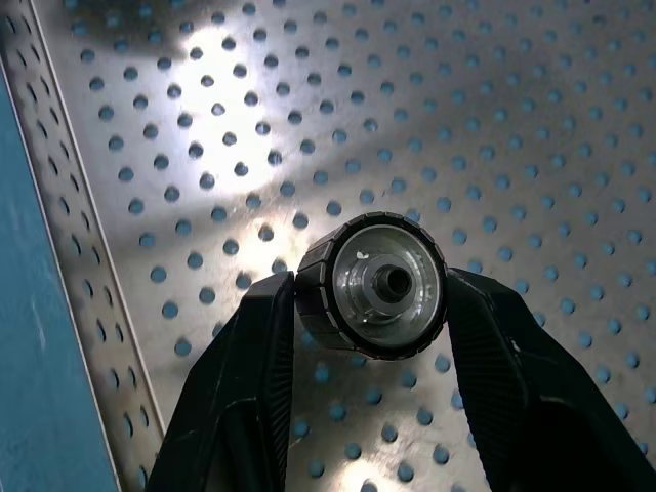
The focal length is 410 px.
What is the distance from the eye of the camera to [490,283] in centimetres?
8.7

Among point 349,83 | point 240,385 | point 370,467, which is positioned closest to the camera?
point 240,385

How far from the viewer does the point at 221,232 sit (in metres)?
0.165

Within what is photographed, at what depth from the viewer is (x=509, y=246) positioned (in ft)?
0.573

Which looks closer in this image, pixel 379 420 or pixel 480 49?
pixel 379 420

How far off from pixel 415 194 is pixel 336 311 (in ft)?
0.316

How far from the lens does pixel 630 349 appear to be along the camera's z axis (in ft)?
0.557

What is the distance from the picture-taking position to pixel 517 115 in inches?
7.44

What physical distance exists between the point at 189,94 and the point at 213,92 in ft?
0.035

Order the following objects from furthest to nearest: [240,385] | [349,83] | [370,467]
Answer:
1. [349,83]
2. [370,467]
3. [240,385]

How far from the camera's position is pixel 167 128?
0.173 m

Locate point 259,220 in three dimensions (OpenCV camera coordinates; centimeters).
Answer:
(-2.7, -1.1, 16.8)

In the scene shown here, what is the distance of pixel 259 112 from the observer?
0.179 meters

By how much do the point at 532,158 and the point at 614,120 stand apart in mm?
49

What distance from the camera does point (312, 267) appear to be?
0.341ft

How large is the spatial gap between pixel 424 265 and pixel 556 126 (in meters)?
0.137

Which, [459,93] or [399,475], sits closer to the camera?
[399,475]

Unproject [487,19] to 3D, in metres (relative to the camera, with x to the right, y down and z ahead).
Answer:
(0.081, -0.113, 0.199)

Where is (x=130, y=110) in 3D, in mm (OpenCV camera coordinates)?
(-84, -60, 173)

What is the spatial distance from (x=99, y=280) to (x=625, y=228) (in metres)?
0.226

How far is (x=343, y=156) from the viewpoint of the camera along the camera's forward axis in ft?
0.582

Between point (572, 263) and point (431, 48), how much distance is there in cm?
11.9

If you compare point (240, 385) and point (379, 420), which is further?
point (379, 420)
